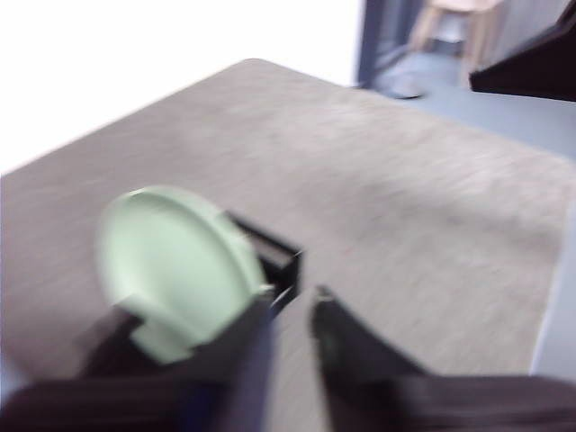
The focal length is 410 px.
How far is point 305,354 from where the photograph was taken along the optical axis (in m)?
0.454

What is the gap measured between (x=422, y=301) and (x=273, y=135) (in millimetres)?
418

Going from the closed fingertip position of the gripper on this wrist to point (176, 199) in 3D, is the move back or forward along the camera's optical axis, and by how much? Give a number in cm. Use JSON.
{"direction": "forward", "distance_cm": 24.4}

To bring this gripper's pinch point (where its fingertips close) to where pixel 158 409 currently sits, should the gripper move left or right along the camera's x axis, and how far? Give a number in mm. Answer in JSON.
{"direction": "left", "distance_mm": 17}

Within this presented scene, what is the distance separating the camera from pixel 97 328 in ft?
1.537

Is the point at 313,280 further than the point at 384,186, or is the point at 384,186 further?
the point at 384,186

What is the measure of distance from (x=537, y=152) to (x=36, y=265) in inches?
33.37

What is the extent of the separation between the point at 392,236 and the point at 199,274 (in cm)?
30.5

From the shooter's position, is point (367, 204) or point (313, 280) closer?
point (313, 280)

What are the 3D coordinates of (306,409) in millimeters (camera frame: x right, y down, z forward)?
(12, 193, 412)

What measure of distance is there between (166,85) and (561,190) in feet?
2.522

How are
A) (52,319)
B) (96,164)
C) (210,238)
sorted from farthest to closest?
(96,164) → (52,319) → (210,238)

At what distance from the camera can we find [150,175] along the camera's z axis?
66.7 cm

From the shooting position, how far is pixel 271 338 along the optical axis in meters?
0.117

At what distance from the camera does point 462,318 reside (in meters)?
0.498

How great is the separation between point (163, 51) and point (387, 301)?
0.647 metres

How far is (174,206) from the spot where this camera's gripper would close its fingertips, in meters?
0.283

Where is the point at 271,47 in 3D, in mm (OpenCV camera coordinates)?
(-63, -452, 1093)

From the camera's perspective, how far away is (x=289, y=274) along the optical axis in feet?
1.575

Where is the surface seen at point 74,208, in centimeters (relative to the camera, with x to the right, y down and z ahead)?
(-32.4, -1.2, 60.4)

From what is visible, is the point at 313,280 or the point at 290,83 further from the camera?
the point at 290,83

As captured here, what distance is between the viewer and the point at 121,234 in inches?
16.77

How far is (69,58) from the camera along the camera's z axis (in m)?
0.664

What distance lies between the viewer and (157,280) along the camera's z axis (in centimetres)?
43.3

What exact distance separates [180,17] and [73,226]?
18.73 inches

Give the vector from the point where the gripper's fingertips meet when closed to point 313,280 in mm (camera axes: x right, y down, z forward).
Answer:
(24, 56, 396)

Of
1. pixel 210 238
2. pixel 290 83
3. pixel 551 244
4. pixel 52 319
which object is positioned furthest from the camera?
pixel 290 83
